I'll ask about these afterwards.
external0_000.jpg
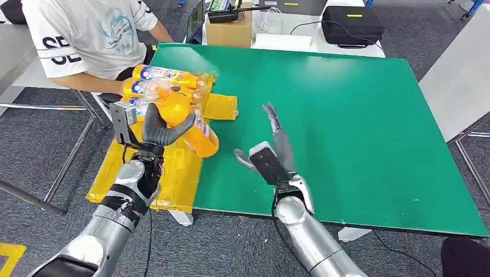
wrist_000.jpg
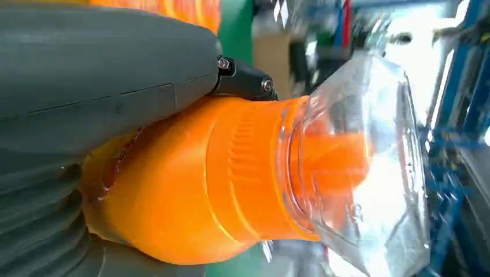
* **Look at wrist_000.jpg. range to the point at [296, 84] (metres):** 0.768
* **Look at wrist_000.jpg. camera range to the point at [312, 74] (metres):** 0.769
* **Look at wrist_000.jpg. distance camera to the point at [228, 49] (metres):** 0.647
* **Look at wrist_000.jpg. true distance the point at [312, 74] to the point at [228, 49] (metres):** 0.280
